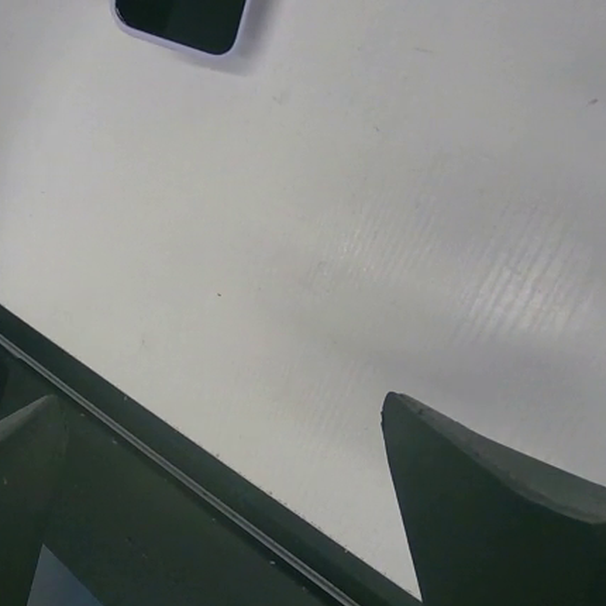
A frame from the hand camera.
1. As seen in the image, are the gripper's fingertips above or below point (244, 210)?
below
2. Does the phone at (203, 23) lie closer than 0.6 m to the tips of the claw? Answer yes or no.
yes
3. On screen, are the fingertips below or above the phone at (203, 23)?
below
